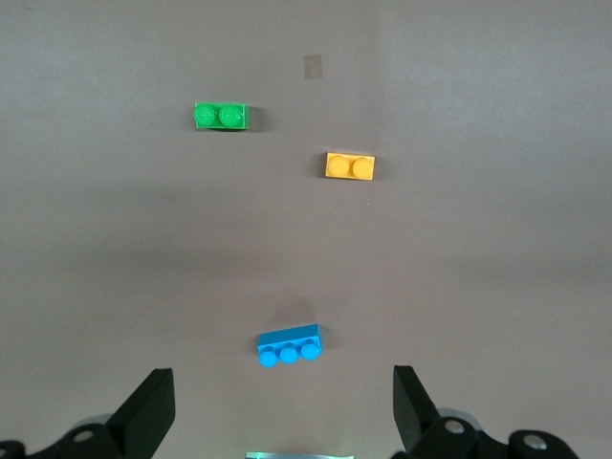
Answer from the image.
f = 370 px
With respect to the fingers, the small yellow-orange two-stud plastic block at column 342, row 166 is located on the right.
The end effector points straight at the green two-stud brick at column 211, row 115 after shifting 0.112 m left and 0.184 m up.
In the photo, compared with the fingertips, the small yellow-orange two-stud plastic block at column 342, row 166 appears higher.
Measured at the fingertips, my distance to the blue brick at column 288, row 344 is 0.405 m.
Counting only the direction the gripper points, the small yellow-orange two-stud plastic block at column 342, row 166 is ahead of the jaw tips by 0.327 m.
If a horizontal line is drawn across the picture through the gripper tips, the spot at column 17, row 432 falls below it.
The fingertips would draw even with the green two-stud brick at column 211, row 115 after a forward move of 0.316 m.
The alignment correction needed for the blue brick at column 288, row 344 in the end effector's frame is 0.021 m left and 0.138 m down.
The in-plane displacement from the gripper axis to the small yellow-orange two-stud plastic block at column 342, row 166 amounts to 0.053 m right and 0.120 m up.
